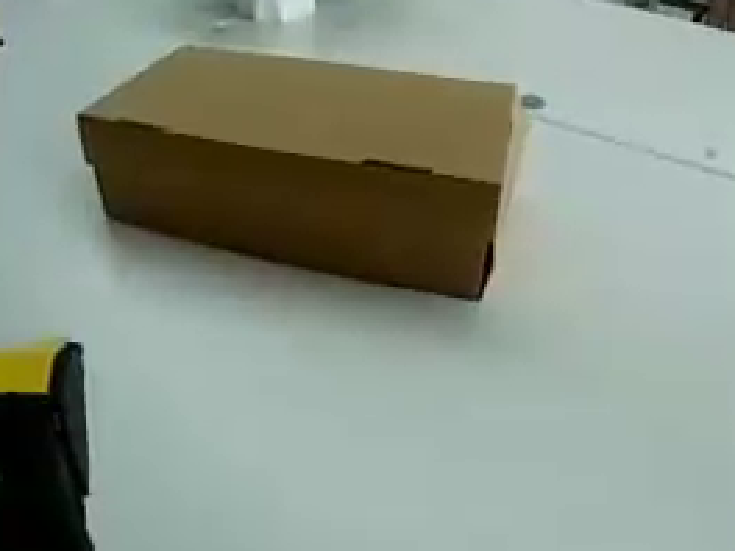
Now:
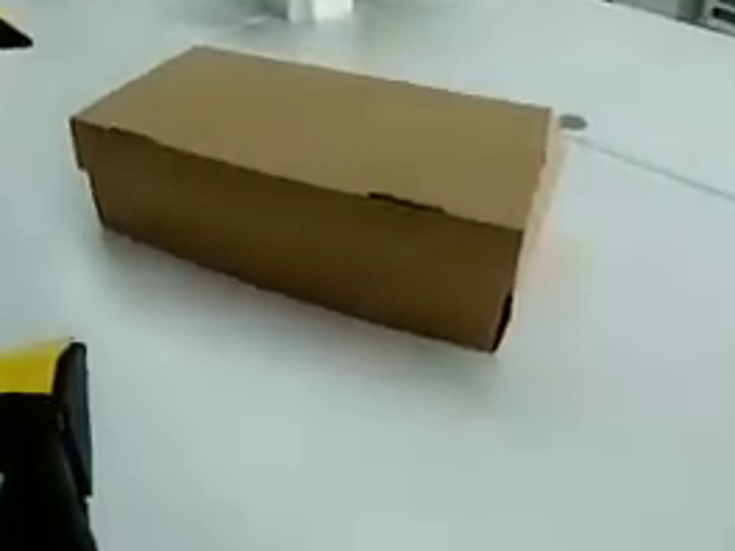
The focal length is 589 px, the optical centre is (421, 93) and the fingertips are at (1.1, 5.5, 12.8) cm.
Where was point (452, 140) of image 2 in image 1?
[431, 116]
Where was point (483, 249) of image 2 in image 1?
[465, 208]
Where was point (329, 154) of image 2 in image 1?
[321, 131]
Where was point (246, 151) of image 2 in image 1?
[244, 133]
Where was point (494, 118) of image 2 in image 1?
[468, 95]
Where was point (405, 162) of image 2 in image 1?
[391, 134]
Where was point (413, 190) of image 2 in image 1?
[403, 157]
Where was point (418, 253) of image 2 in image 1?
[405, 216]
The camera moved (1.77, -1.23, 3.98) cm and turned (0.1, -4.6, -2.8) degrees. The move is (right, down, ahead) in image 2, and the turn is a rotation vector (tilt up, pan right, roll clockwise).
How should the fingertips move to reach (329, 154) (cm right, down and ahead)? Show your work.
Same point in image 1: (321, 131)
Lens distortion: small
Corrected for the turn = (321, 131) rotated by (-0.1, 4.6, 2.8) degrees = (367, 128)
Disparity in x = 367 − 329 = 38 px
Pixels from centre = 367 − 421 = -54 px
Depth = (focal length × move right − pixels from centre × move ahead) ÷ disparity = (589 × 1.77 − (-54) × 3.98) ÷ 38 = (1042.53 − (-214.92)) ÷ 38 = 1257.45 ÷ 38 = 33.1 cm
Right of the camera = (x − centre x) × depth ÷ focal length = (329 − 421) × 33.1 ÷ 589 = -5.2 cm
Down from the camera = (y − centre y) × depth ÷ focal length = (154 − 93) × 33.1 ÷ 589 = 3.4 cm
From the fingertips = (right, down, depth) − fingertips = (-5.2, 3.4, 33.1) − (1.1, 5.5, 12.8) = (-6.3, -2.1, 20.3) cm
Between the fingers? no
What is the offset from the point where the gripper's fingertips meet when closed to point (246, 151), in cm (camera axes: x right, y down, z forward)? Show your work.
Same point in image 1: (244, 133)
Lens distortion: small
Corrected for the turn = (244, 133) rotated by (-0.1, 4.6, 2.8) degrees = (293, 126)
Disparity in x = 293 − 246 = 47 px
Pixels from centre = 293 − 421 = -128 px
Depth = (focal length × move right − pixels from centre × move ahead) ÷ disparity = (589 × 1.77 − (-128) × 3.98) ÷ 47 = (1042.53 − (-509.44)) ÷ 47 = 1551.97 ÷ 47 = 33.0 cm
Right of the camera ≈ -10.2 cm
Down from the camera ≈ 3.4 cm
From the fingertips = (right, down, depth) − fingertips = (-10.2, 3.4, 33.0) − (1.1, 5.5, 12.8) = (-11.3, -2.1, 20.2) cm
Between the fingers? no
